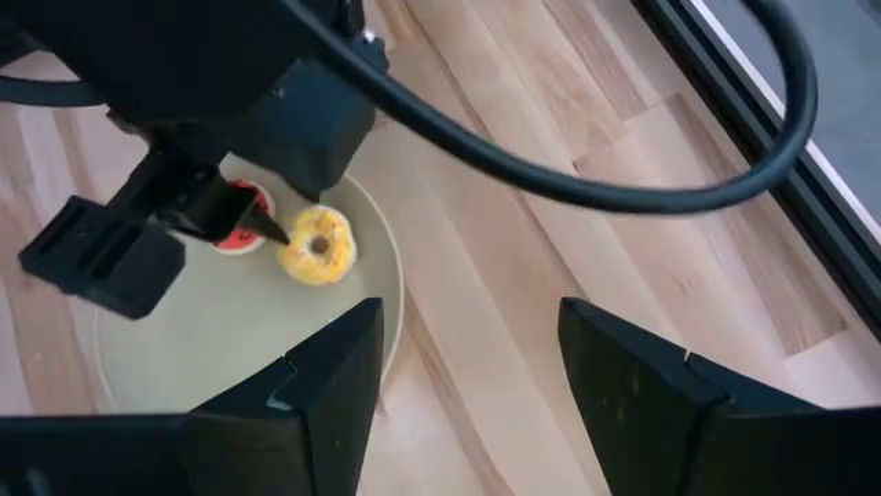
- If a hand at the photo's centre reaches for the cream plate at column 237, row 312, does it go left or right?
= left
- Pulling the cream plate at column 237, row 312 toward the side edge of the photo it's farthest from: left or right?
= right
